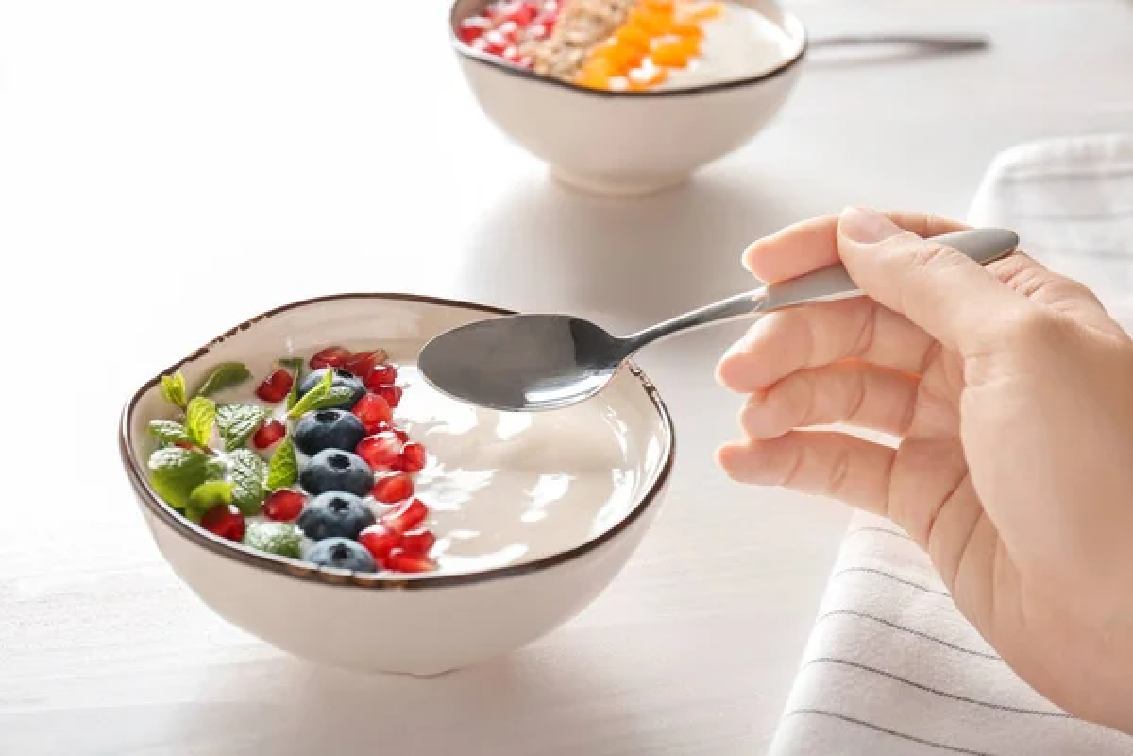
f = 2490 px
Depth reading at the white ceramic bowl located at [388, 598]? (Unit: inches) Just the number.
20.7

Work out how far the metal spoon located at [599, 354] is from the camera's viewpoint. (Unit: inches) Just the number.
24.4

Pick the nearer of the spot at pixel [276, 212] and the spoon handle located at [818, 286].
spoon handle located at [818, 286]

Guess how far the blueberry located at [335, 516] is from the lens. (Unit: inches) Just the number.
21.8

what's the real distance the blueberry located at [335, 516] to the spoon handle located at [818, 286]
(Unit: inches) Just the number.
5.2

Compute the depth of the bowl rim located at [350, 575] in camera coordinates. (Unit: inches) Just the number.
20.7

